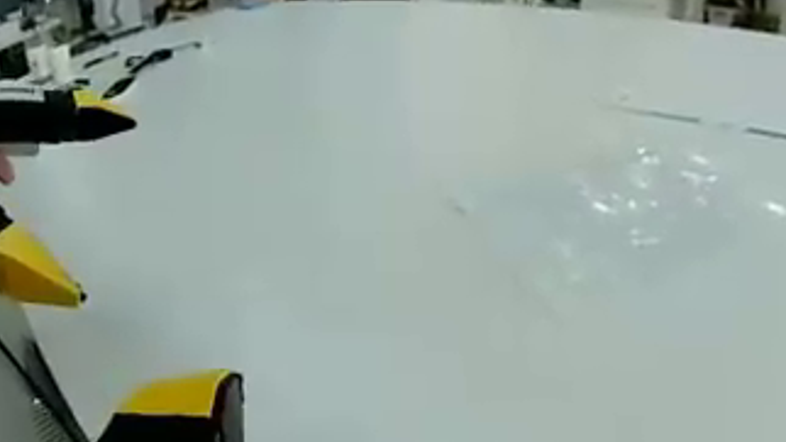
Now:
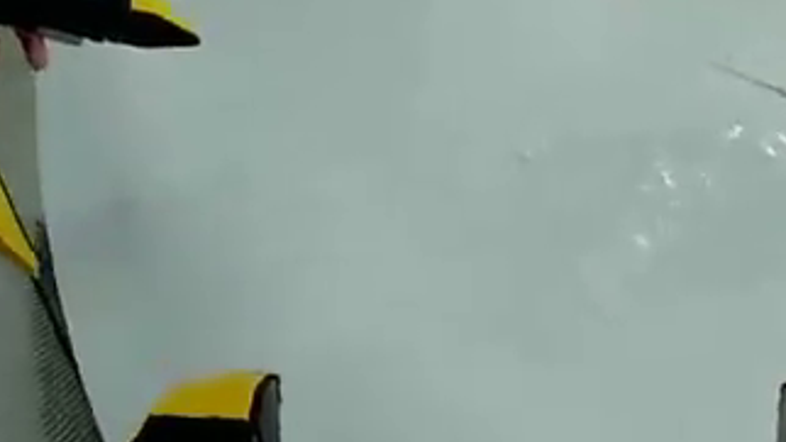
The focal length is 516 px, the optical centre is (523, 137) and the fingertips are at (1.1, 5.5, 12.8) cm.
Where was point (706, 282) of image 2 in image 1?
[650, 281]
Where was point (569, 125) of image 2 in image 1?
[495, 177]
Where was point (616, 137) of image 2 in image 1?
[538, 179]
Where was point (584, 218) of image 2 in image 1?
[527, 250]
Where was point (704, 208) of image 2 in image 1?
[634, 225]
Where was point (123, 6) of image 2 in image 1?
[70, 106]
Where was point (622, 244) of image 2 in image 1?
[564, 268]
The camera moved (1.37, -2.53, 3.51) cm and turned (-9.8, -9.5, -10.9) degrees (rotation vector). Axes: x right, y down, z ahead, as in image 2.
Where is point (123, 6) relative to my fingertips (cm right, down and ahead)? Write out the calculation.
In image 1: (70, 106)
Lens distortion: too large to triangulate
Estimated depth ≈ 20.6 cm
Right of the camera ≈ -21.2 cm
Down from the camera ≈ -7.0 cm
From the fingertips = (right, down, depth) − fingertips = (-21.2, -7.0, 20.6) − (1.1, 5.5, 12.8) = (-22.3, -12.5, 7.8) cm
Would closing now pinch that exact spot? no
